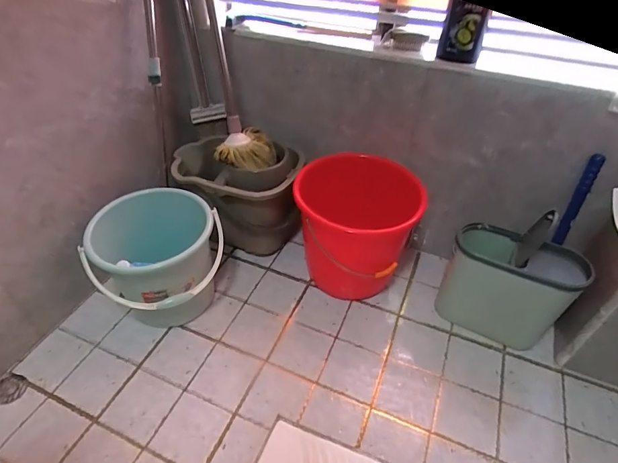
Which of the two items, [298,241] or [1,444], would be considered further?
[298,241]

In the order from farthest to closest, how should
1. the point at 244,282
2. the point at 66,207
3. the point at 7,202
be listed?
1. the point at 244,282
2. the point at 66,207
3. the point at 7,202

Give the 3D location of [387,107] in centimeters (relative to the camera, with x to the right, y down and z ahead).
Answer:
(22.5, -35.7, 110.0)

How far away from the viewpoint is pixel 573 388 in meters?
1.003

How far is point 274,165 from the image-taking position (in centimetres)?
107.6

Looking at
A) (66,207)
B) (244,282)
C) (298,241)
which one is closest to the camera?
(66,207)

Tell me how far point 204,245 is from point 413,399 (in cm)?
66.7

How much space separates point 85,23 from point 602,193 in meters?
1.326

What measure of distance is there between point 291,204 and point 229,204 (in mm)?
179

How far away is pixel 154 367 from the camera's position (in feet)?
3.319

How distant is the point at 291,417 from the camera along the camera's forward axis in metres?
0.927

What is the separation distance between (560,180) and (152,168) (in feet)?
3.864

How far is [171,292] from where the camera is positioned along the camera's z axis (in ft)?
3.189

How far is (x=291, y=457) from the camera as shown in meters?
0.864

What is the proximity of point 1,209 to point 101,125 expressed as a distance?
0.328m

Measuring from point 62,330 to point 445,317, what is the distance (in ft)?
3.598

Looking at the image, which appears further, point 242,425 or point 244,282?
point 244,282

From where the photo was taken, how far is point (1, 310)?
3.084ft

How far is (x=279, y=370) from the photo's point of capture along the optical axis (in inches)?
39.79

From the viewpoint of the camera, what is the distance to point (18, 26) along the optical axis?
82.8 centimetres

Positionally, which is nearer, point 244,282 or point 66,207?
point 66,207

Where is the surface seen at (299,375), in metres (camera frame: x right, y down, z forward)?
(-0.025, 0.377, 1.001)

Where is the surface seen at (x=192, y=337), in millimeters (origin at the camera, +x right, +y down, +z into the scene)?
(-327, 298, 1072)
